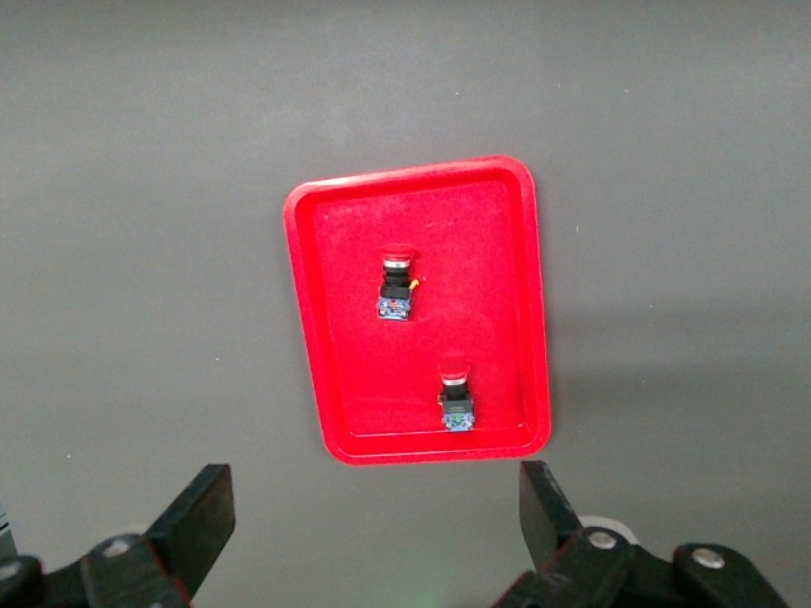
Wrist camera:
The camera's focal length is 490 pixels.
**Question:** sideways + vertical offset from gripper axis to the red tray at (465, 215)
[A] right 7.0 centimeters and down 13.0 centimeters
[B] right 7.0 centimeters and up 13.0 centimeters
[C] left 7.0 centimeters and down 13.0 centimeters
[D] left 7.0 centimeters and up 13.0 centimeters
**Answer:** B

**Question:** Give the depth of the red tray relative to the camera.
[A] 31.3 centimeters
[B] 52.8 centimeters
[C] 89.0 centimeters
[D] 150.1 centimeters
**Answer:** B

